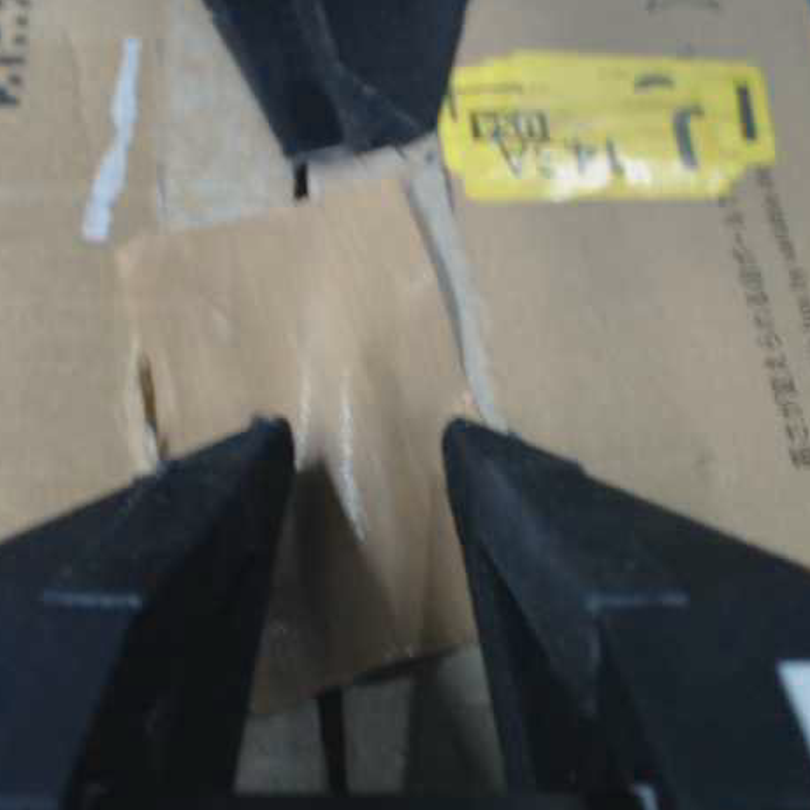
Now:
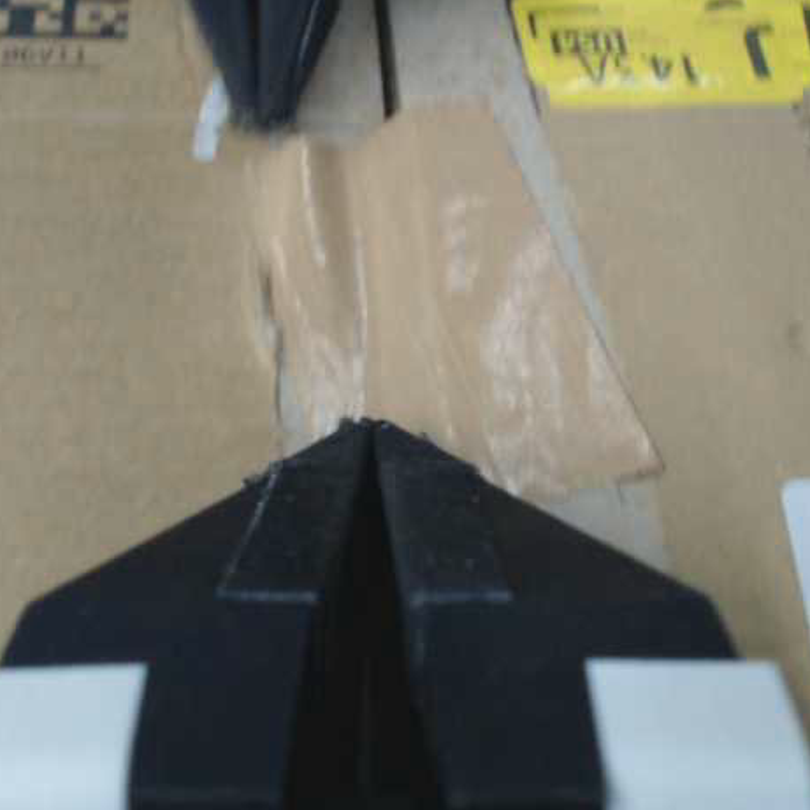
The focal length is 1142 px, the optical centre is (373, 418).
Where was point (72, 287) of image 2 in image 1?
out of view
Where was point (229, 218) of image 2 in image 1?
[115, 315]
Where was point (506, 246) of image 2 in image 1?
[407, 357]
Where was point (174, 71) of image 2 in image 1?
[67, 145]
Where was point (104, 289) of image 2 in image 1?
out of view
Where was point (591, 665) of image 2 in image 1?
on the gripper
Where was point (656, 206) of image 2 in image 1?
[569, 311]
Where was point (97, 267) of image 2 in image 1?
out of view
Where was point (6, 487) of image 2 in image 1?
out of view
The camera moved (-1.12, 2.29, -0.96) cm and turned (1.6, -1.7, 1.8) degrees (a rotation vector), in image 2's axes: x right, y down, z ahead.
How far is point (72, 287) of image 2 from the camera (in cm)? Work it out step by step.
Same point in image 1: out of view, so can't triangulate
Depth ~ 18.2 cm
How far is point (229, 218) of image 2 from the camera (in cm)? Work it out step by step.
Same point in image 1: (115, 315)
Lens distortion: small
Without the rotation = (115, 315) rotated by (-1.6, 1.7, -1.8) degrees = (148, 355)
Shift in y = 355 - 218 = 137 px
Pixels from centre = 355 - 418 = -63 px
Depth = (focal length * move down - pixels from centre * move ahead) / shift = (1142 * 2.29 - (-63) * (-0.96)) / 137 = (2615.18 - 60.48) / 137 = 2554.7 / 137 = 18.6 cm
